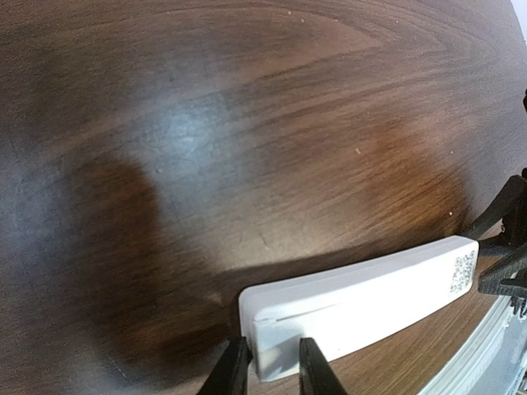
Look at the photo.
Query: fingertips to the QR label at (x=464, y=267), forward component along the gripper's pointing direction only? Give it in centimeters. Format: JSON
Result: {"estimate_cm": 4}
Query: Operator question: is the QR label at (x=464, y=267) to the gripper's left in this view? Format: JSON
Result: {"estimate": false}
